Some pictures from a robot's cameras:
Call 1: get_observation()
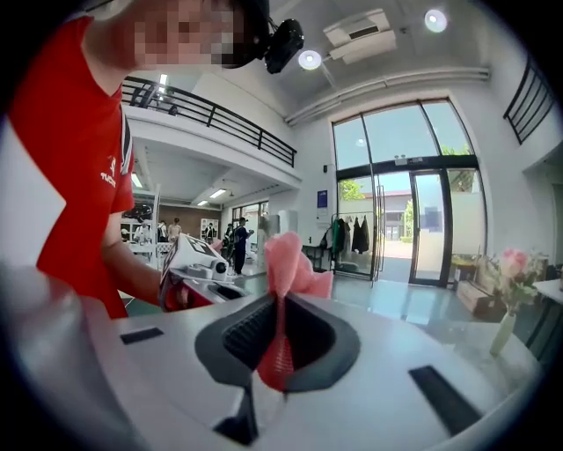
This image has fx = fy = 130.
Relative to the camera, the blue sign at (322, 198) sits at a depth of 10.7ft.
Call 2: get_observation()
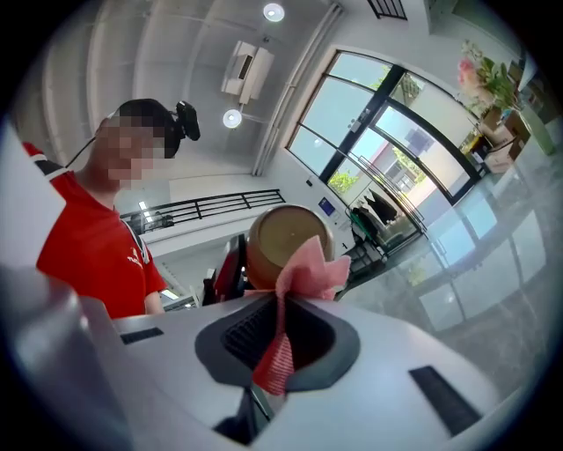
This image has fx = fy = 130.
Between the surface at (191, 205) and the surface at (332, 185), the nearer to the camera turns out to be the surface at (191, 205).
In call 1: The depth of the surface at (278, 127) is 11.3ft.
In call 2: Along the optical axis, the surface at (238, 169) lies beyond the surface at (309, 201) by 1.9ft.
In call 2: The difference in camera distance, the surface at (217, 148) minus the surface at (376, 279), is 10.8ft.
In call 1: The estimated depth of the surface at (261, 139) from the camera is 9.5ft.
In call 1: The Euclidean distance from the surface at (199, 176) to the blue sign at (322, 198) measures 11.3ft.
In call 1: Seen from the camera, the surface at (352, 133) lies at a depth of 9.6ft.
